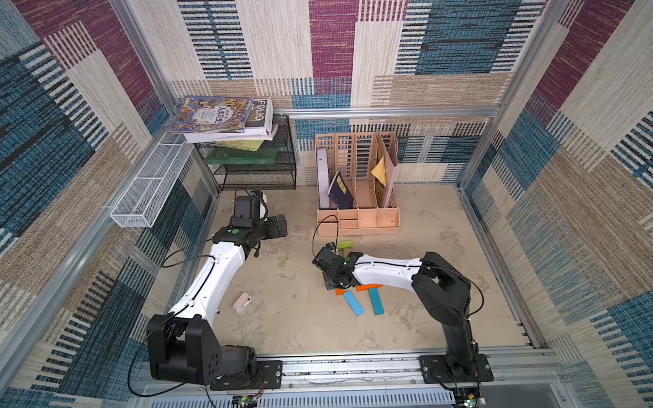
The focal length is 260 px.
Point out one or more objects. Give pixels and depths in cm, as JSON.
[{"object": "teal building block", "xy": [377, 306], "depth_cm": 87.6}, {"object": "black and white Folio book", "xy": [260, 126], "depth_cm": 81.4}, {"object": "green folder on shelf", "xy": [227, 155], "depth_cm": 99.2}, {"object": "dark navy notebook", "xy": [339, 191], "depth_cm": 106.6}, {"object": "white binder in organizer", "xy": [322, 153], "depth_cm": 106.5}, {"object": "peach desk file organizer", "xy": [350, 180], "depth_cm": 123.8}]
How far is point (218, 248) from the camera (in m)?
0.55
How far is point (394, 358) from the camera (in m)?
0.79
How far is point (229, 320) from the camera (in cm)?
85.6
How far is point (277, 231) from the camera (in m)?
0.76
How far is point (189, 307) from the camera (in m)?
0.44
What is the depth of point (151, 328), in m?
0.41
